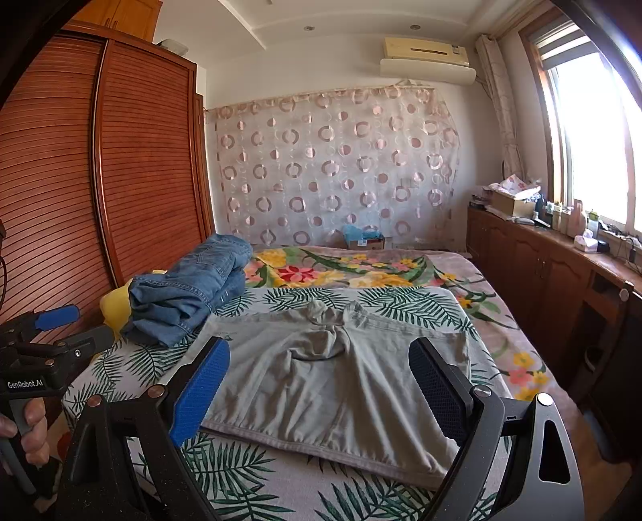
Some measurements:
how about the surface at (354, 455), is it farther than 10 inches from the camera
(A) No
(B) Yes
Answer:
A
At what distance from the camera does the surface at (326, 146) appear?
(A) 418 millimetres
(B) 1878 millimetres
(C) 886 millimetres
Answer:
B
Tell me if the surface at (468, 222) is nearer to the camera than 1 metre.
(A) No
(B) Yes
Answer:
A
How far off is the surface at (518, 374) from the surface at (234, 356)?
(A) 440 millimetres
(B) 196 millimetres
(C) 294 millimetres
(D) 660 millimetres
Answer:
D
